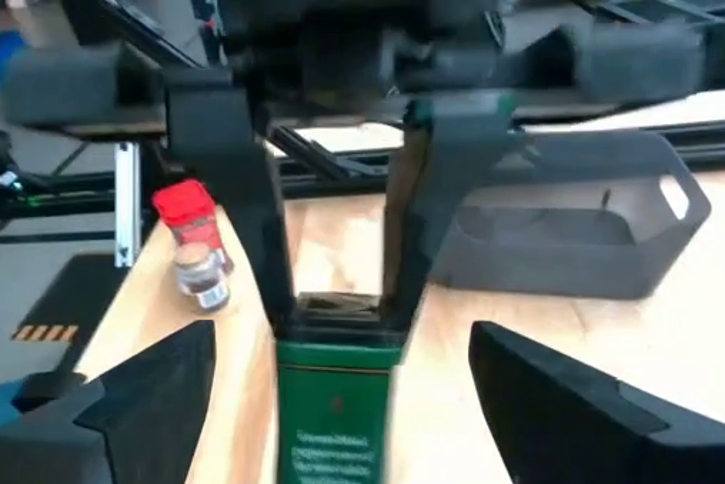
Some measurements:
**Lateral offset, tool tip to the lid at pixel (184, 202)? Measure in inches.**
4.6 in to the left.

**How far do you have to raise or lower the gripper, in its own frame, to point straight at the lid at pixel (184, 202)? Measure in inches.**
1.9 in down.

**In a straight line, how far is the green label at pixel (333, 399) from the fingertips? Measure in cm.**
2.0 cm.

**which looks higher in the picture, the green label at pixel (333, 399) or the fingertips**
The fingertips.

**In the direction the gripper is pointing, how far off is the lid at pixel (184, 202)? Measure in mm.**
321 mm.

